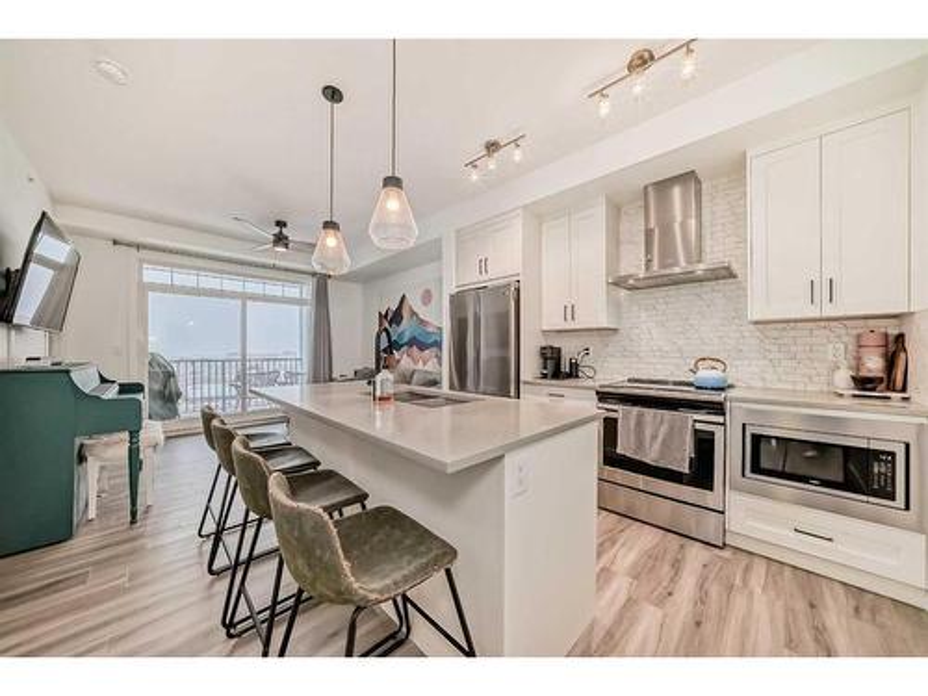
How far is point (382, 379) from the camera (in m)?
1.978
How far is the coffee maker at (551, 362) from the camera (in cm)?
341.4
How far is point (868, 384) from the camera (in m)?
1.994
